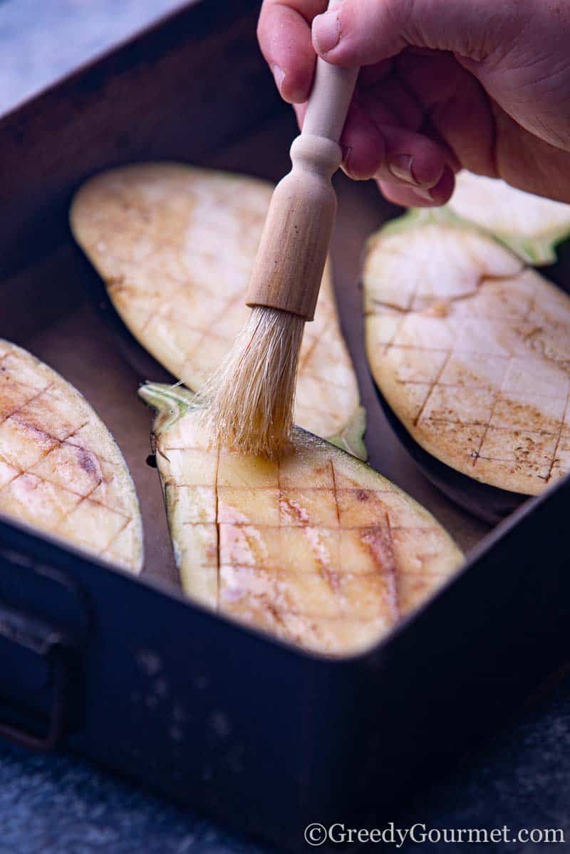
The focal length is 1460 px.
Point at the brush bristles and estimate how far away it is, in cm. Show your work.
Location: (257, 386)
Endpoints: (239, 451), (278, 309)
Span in pixels = √((278 - 239)² + (451 - 309)²) = 147 px
True span ≈ 5.4 cm
Depth = focal length × true span / span in pixels = 1460 × 5.4 / 147 = 53.6 cm
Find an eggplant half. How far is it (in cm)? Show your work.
Location: (294, 535)
Endpoints: (158, 464), (425, 599)
Span in pixels = √((425 - 158)² + (599 - 464)²) = 299 px
True span ≈ 10.6 cm
Depth = focal length × true span / span in pixels = 1460 × 10.6 / 299 = 51.8 cm
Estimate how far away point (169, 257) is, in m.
0.663
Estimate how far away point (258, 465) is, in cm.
54.3
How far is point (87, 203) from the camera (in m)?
0.670
